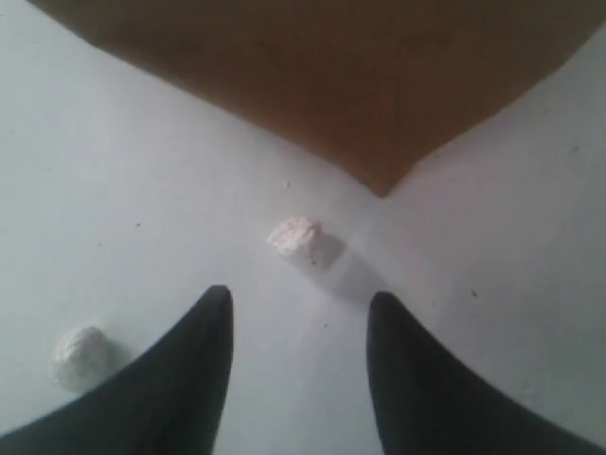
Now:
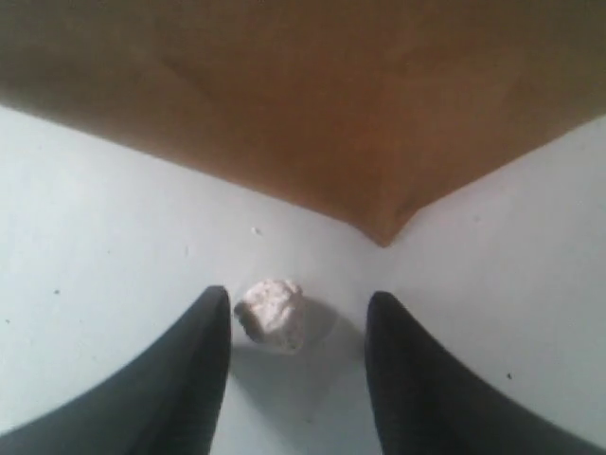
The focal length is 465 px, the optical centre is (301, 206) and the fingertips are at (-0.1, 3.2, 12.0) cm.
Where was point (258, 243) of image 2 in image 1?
[287, 193]
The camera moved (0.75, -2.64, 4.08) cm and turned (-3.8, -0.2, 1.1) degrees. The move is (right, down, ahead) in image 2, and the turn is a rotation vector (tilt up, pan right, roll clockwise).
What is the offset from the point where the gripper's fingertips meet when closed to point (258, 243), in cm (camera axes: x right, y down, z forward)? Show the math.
In image 1: (287, 193)
Lens distortion: small
Corrected for the turn = (287, 193) rotated by (3.8, 0.2, -1.1) degrees = (288, 162)
Disparity in y = 162 − 243 = -81 px
Pixels from centre = 162 − 206 = -44 px
Depth = (focal length × move down − pixels from centre × move ahead) ÷ disparity = (465 × (-2.64) − (-44) × 4.08) ÷ (-81) = (-1227.6 − (-179.52)) ÷ (-81) = -1048.08 ÷ (-81) = 12.9 cm
Right of the camera = (x − centre x) × depth ÷ focal length = (258 − 301) × 12.9 ÷ 465 = -1.2 cm
Down from the camera = (y − centre y) × depth ÷ focal length = (243 − 206) × 12.9 ÷ 465 = 1.0 cm
Offset = (right, down, depth) − fingertips = (-1.2, 1.0, 12.9) − (-0.1, 3.2, 12.0) = (-1.1, -2.2, 0.9) cm
Would closing now pinch that exact spot? no
